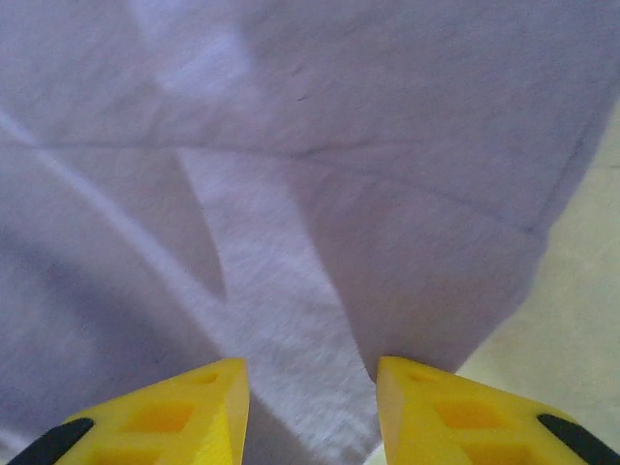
**Please report the distance between the lens and the spot at pixel (475, 114). No need to be exact.**
Approximately 8 centimetres.

**Please report the distance between the lens and the spot at pixel (539, 60). No need to be exact.**
Approximately 7 centimetres.

**Please report the distance between the lens and the spot at pixel (585, 18). No need to be exact.**
Approximately 7 centimetres.

**Please report the distance between the lens and the spot at pixel (325, 144). No need to be exact.**
Approximately 8 centimetres.

**Please report the distance between the lens and the spot at pixel (303, 316). No need to be exact.**
Approximately 10 centimetres.

**Please report the distance between the lens and the spot at pixel (149, 142). No need to be exact.**
Approximately 9 centimetres.

